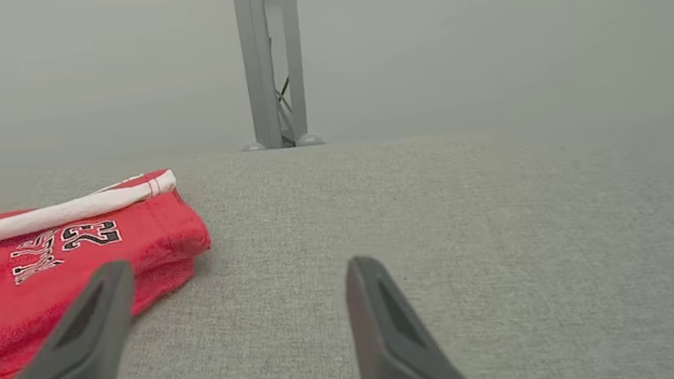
Query: The surface at (236, 251) and the surface at (631, 83): which of them is farther from the lens?
Result: surface at (631, 83)
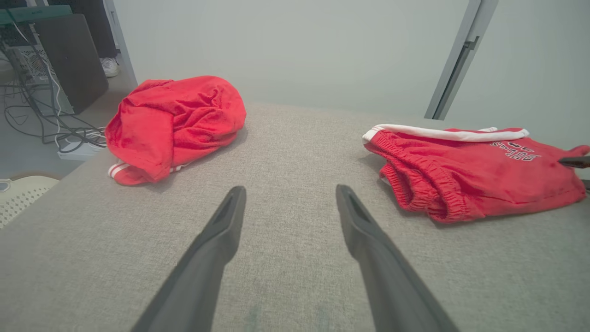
Query: The surface at (373, 52) and the surface at (398, 182): which of them is farther from the lens?
Result: surface at (373, 52)
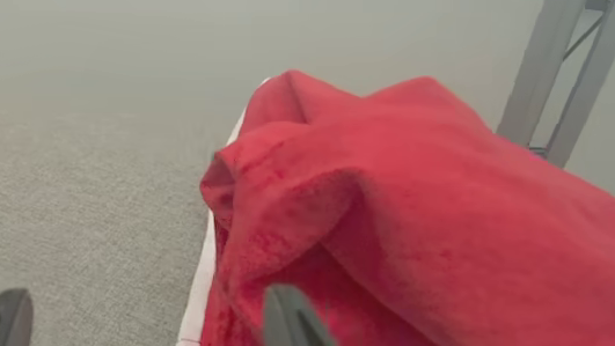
Query: The surface at (613, 2) and the surface at (425, 313): which of them is farther from the lens?
Result: surface at (613, 2)
